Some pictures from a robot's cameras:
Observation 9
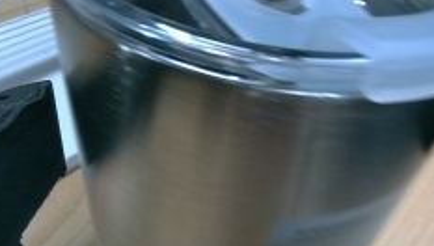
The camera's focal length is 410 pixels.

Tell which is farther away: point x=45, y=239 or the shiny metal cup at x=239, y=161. point x=45, y=239
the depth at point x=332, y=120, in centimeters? 7.0 cm
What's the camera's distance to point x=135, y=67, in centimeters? 6.3 cm
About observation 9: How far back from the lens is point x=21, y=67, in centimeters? 28.0 cm
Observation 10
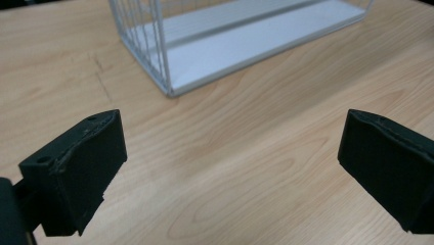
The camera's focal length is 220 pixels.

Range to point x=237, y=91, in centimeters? 26.5 cm
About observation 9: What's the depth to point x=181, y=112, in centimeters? 7.3 cm
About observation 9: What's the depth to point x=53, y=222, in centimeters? 21.3 cm
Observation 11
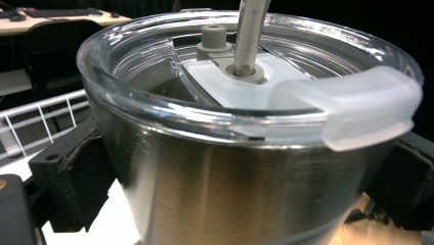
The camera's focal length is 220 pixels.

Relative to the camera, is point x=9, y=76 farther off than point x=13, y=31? yep
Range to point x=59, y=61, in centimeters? 139.4 cm
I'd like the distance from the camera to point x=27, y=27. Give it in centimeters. 116.3 cm
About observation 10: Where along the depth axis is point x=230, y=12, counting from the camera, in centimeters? 36.8 cm
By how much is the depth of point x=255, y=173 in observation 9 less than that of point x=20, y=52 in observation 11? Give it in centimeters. 150.2 cm
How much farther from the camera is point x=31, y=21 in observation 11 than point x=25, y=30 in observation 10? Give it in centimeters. 91.4 cm
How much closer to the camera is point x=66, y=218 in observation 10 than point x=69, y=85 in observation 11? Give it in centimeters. 129.4 cm
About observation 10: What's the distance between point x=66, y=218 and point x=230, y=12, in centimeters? 37.7 cm
